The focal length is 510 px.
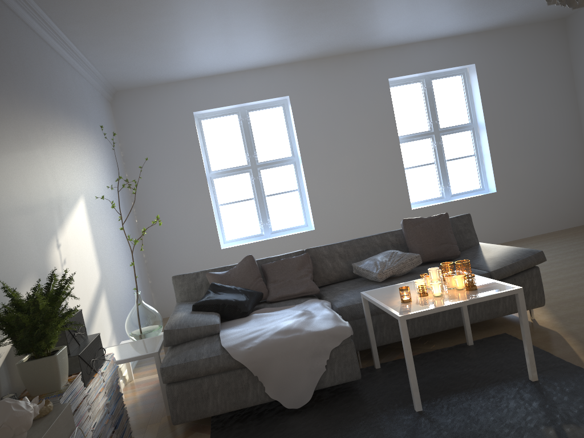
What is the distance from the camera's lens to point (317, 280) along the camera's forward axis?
4089 mm

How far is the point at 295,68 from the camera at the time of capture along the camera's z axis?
6.31 metres

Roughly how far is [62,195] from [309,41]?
10.7ft

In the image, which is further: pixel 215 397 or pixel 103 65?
pixel 103 65

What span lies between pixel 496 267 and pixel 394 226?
3106 millimetres

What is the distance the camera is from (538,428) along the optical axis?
2198mm

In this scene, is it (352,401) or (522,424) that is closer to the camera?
(522,424)

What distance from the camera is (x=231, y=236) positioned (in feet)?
21.5

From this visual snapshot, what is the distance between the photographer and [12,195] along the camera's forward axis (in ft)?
8.59

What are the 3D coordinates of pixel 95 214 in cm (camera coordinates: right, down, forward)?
(-165, -10, 424)

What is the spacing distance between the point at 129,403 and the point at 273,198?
3.60m

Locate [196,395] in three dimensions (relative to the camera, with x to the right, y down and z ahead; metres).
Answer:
(-0.52, 0.92, 2.75)

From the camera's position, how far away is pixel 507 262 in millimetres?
3515

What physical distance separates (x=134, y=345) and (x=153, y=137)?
337 cm

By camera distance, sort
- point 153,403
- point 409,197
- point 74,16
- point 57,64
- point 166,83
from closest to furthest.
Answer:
point 153,403, point 74,16, point 57,64, point 166,83, point 409,197

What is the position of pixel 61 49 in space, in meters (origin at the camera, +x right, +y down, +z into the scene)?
(-1.87, -1.43, 4.09)

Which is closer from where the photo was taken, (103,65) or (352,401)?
(352,401)

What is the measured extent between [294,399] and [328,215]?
3.84 metres

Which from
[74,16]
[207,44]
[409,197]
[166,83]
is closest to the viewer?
[74,16]

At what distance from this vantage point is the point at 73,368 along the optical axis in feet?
7.78

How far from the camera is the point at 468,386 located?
2.72 m

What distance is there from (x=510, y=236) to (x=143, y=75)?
16.6 feet

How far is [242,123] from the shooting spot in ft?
21.2
